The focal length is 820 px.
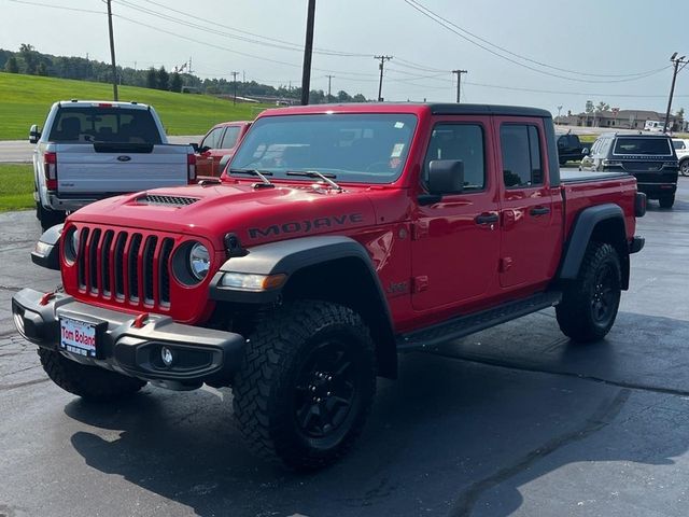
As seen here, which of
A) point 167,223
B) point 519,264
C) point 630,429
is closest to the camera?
point 167,223

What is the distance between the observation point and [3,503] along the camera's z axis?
154 inches

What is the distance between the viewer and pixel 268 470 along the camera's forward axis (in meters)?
4.33

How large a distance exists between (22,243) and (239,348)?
8.64 meters

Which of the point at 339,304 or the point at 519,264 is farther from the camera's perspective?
the point at 519,264

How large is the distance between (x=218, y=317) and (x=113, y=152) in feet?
24.2

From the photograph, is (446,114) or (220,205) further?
(446,114)

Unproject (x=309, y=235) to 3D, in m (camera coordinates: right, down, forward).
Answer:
(-0.19, -0.12, 4.38)

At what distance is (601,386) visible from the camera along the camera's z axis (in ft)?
19.3

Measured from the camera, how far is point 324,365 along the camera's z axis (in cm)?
436

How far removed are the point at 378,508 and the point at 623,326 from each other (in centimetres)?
457

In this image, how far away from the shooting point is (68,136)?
12789 millimetres

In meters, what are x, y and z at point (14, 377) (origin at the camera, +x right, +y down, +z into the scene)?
(-2.32, 0.84, 5.79)

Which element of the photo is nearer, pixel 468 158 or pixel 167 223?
pixel 167 223

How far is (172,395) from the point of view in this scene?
5.51 m

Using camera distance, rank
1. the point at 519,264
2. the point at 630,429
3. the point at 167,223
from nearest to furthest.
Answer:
the point at 167,223
the point at 630,429
the point at 519,264

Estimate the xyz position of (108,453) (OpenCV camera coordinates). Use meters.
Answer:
(-1.30, 1.08, 4.54)

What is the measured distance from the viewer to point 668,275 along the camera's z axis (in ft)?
34.7

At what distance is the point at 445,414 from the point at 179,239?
215cm

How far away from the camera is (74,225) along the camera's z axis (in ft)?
15.6

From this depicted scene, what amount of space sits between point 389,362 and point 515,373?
5.85 ft

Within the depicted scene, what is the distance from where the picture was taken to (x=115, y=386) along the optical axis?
5281 mm

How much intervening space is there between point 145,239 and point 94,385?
141cm
